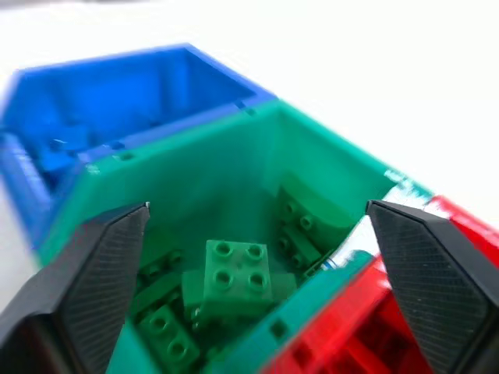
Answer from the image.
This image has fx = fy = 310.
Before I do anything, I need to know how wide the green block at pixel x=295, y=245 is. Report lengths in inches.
Looks like 0.7 inches.
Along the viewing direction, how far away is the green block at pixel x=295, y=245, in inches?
The green block at pixel x=295, y=245 sits about 7.7 inches away.
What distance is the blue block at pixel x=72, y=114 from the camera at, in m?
Estimated at 0.237 metres.
